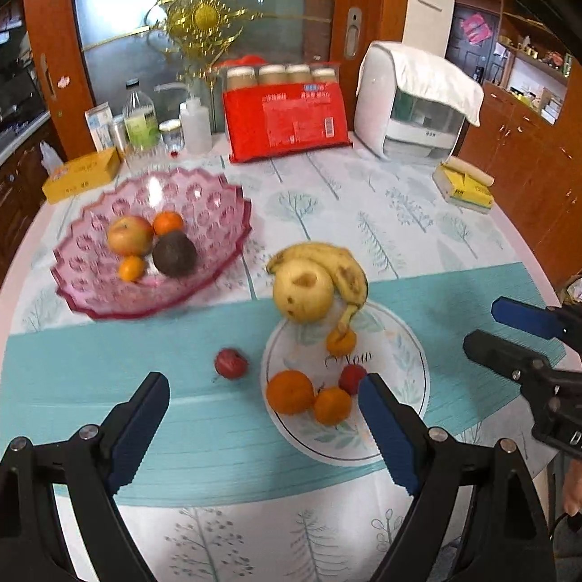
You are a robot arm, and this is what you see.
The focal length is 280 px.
| the white appliance at (x=414, y=101) camera distance | 39.7 centimetres |
| the dark avocado width | 5.4 centimetres |
| the apple at (x=131, y=235) vs the red package at (x=270, y=120) nearer | The apple |
